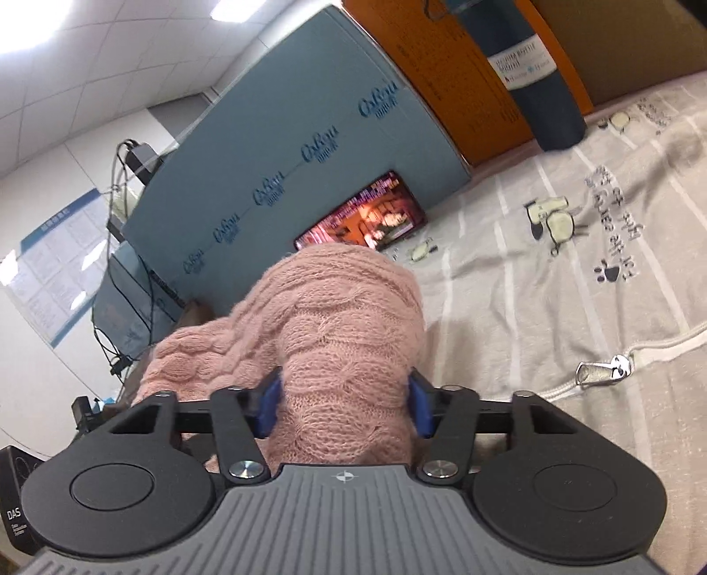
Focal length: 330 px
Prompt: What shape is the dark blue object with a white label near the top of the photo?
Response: It is shaped like a cylinder.

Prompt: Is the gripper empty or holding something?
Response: Holding something knitted

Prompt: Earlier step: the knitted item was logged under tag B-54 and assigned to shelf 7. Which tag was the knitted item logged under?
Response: It was logged under tag B-54.

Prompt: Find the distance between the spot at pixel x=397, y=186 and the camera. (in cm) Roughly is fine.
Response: 35

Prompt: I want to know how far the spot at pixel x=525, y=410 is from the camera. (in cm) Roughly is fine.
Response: 7

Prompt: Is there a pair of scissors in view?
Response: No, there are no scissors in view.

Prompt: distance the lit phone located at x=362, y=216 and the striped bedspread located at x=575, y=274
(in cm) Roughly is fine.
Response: 26

